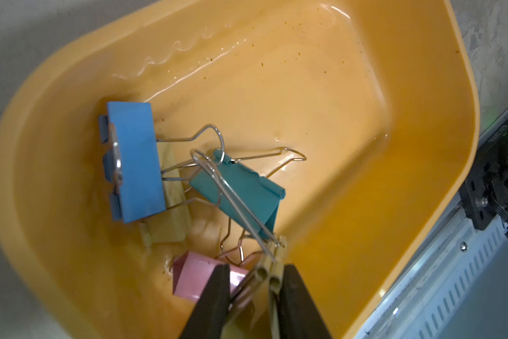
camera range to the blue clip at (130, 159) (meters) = 0.11
